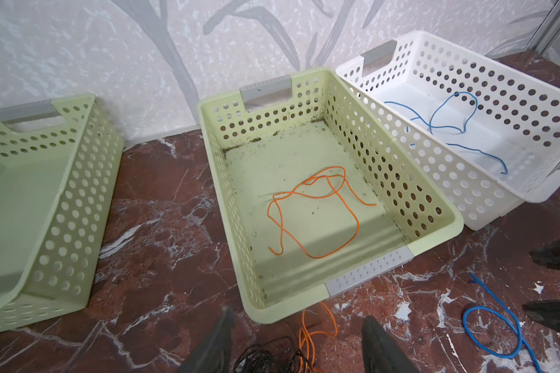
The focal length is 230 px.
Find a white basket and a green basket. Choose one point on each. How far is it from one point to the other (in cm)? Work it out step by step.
White basket: pixel (531, 122), depth ≈ 33.9 cm
Green basket: pixel (46, 172), depth ≈ 36.8 cm
Offset in the image plane ≈ 76.5 cm
Depth offset = 36.8 − 33.9 = 2.9 cm
Straight-line distance = √(offset in the image plane² + depth offset²) = √(76.5² + 2.9²) = 76.6 cm
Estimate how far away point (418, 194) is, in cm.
24.9
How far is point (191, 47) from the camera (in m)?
0.358
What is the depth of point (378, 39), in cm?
44.2
